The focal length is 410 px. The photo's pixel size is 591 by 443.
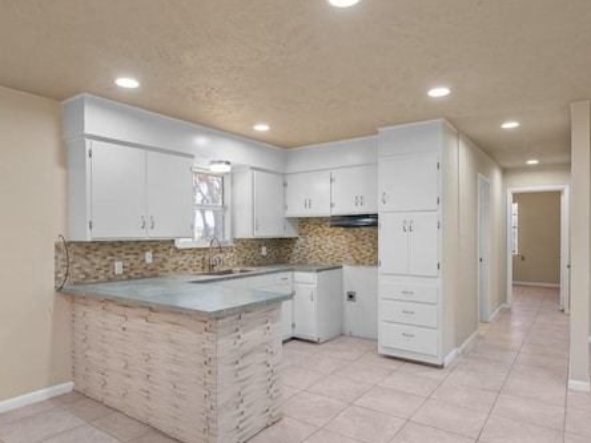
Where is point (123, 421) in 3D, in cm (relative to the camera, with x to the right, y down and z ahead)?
(-122, 141, 284)

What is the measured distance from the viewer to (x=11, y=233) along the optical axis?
302 cm

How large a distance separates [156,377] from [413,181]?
290cm

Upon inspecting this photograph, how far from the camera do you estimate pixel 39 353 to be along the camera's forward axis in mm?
3178

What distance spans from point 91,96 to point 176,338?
6.60 ft

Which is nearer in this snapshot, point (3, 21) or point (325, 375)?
point (3, 21)

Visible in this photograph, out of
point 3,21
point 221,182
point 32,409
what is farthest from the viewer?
point 221,182

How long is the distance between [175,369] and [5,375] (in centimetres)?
145

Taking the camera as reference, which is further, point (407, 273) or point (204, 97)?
point (407, 273)

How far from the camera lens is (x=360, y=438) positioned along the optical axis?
2.62 m

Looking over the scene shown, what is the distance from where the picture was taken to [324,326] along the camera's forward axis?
4.86m

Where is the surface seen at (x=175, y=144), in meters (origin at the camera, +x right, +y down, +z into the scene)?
(-1.15, -0.73, 3.84)

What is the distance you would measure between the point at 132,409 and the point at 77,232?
1.44 meters

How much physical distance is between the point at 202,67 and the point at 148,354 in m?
1.97

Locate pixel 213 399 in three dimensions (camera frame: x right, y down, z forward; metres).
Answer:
(-0.49, 1.06, 2.40)

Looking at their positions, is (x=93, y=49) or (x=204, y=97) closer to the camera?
(x=93, y=49)

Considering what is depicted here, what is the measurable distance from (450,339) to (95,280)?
3.45 m

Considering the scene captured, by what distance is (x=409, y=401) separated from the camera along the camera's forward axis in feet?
10.5

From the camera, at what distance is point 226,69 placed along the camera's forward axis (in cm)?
270

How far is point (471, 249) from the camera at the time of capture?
16.4ft

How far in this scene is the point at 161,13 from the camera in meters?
1.99

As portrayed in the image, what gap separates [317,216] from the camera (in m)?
5.25

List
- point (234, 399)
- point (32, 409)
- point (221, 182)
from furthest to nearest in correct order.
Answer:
point (221, 182) → point (32, 409) → point (234, 399)
